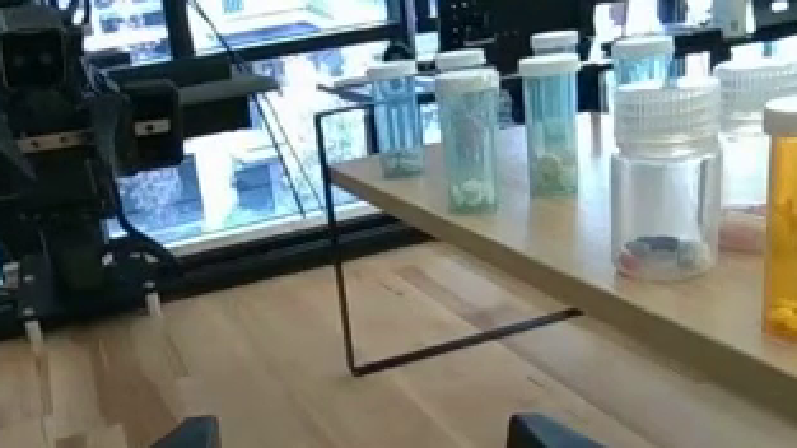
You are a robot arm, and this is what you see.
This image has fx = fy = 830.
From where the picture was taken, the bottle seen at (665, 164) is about 27 centimeters away.
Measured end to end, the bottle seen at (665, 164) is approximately 6 centimeters.
